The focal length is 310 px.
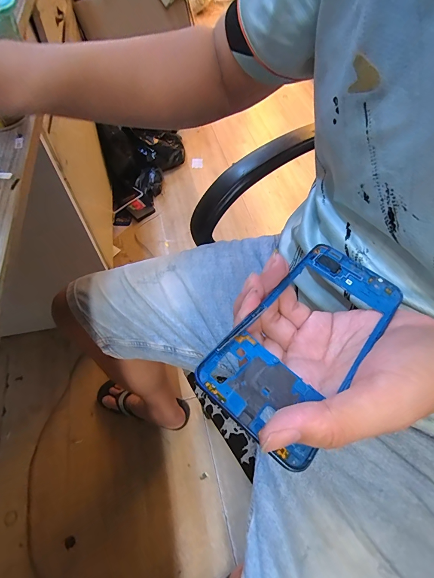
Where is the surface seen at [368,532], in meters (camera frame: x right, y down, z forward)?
(0.138, 0.222, 0.281)

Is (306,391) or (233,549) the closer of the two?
(306,391)

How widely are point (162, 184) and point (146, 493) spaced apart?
1.19m

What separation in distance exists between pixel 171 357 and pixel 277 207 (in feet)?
3.47

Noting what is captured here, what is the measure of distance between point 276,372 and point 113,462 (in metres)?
0.84

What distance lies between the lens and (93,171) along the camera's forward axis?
44.35 inches

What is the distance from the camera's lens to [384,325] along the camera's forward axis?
210 millimetres

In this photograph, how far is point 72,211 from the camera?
819 mm

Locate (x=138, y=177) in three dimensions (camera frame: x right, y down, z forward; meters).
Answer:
(-0.359, -0.509, 1.400)

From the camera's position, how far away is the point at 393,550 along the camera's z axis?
0.27m

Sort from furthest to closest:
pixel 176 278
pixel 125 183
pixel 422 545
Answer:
pixel 125 183 > pixel 176 278 > pixel 422 545

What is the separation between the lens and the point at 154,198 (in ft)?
4.58

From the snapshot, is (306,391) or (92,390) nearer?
(306,391)

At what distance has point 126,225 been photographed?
129.6 centimetres

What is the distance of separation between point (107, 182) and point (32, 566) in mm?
1188

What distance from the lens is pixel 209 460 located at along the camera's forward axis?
84.6cm

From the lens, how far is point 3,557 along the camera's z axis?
720 mm

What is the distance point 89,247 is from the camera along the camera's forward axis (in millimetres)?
962

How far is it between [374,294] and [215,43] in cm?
31.4

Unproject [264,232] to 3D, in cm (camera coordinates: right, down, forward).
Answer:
(20.9, -24.8, 134.2)

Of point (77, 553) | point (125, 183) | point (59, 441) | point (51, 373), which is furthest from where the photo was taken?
point (125, 183)

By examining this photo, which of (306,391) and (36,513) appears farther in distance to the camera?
(36,513)

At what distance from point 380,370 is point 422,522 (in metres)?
0.23
